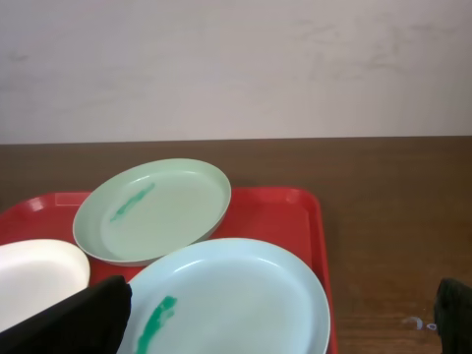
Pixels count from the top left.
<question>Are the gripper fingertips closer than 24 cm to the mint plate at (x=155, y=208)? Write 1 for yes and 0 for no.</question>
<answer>0</answer>
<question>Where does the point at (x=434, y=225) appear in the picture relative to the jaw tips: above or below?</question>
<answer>above</answer>
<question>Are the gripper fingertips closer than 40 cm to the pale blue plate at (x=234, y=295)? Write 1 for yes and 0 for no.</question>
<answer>1</answer>
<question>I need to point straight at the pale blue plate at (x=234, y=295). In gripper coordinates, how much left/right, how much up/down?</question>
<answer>left 4.3 cm and down 15.2 cm</answer>
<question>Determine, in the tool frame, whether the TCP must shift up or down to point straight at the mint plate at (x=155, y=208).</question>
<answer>down</answer>
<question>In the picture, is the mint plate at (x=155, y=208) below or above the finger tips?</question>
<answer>above</answer>
